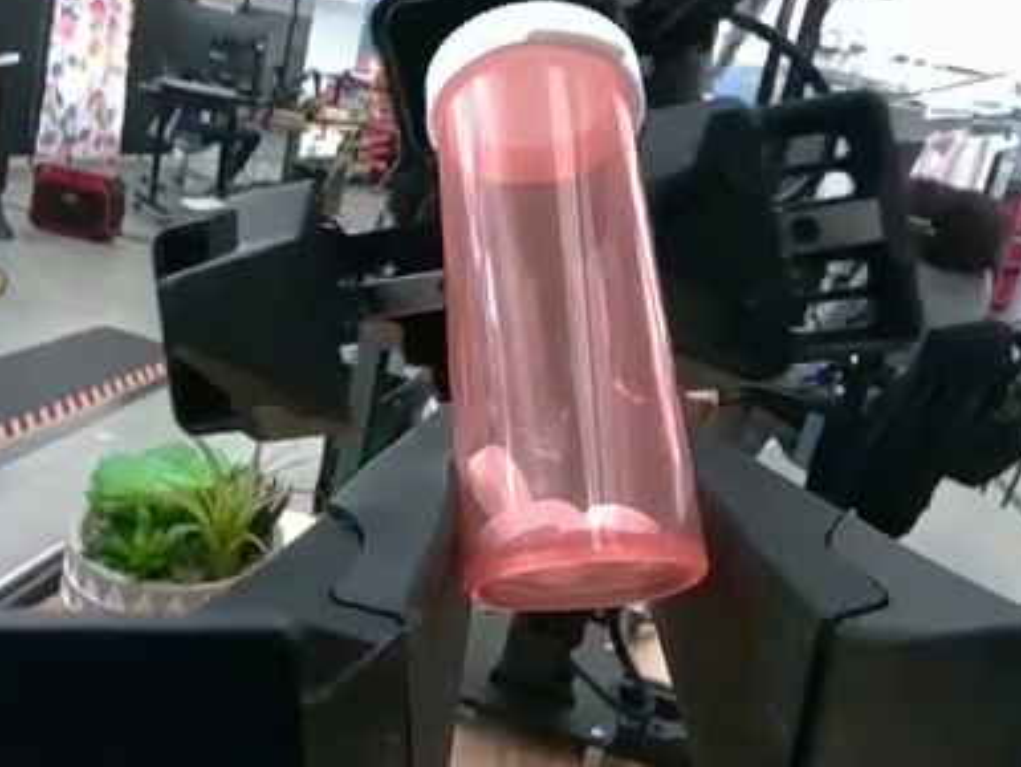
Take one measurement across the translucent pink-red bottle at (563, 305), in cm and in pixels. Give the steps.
Actual span ≈ 2.3 cm
Opposite edges: (450, 321), (657, 292)
Span in pixels = √((657 − 450)² + (321 − 292)²) = 209 px
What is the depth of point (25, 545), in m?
2.114
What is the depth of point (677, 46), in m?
0.223
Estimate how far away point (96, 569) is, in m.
0.486
